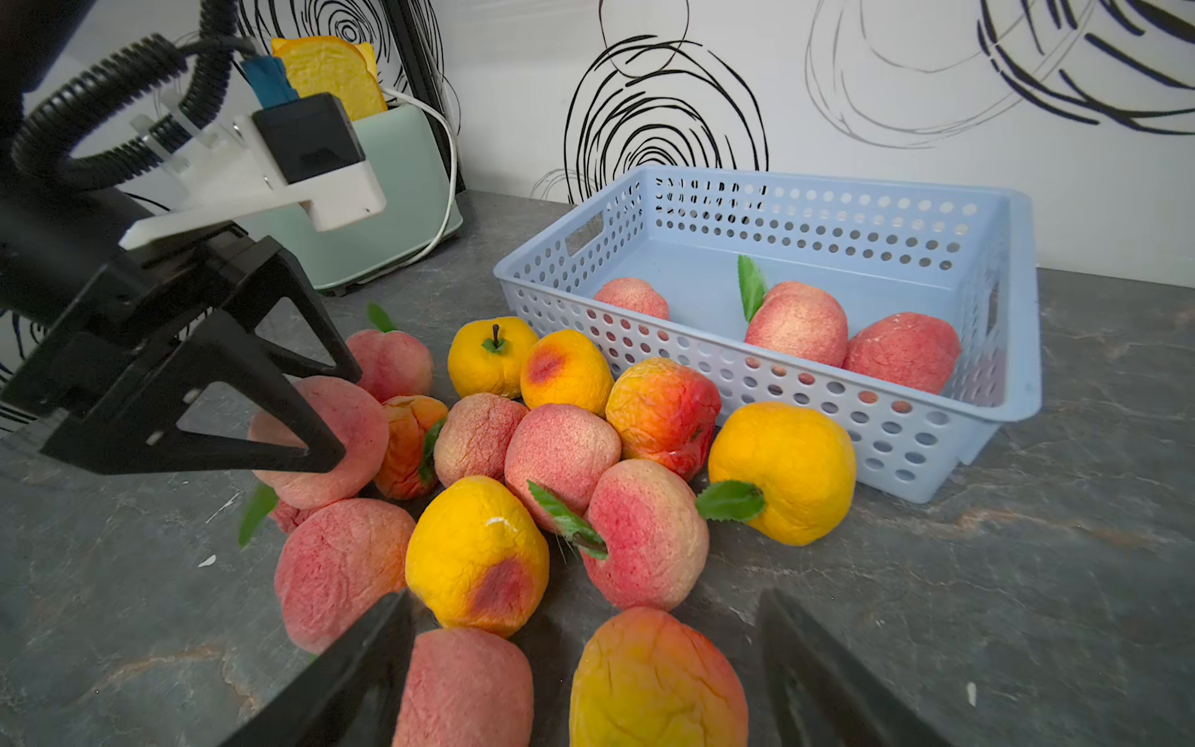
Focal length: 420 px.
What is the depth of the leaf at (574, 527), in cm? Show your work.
True span ~ 4.8 cm
Edges: (531, 491), (608, 556)
Span in pixels = sqrt((608 - 531)**2 + (556 - 491)**2) = 101 px
Distance from the camera = focal length * true span / span in pixels = 420 * 4.8 / 101 = 20.0 cm
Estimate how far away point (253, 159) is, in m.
0.165
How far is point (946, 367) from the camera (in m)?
0.251
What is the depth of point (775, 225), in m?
0.432
